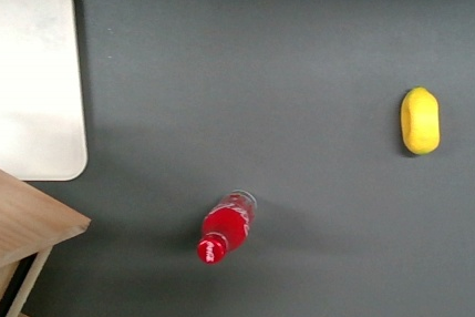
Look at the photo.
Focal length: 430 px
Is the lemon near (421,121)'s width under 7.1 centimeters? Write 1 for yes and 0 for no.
1
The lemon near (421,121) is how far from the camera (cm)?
It's roughly 53.4 centimeters from the lens.
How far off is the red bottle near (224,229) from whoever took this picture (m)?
It's 0.458 meters away.
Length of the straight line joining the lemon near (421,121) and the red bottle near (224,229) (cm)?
roughly 27.7 centimeters
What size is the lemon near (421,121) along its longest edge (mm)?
Around 88 millimeters long.
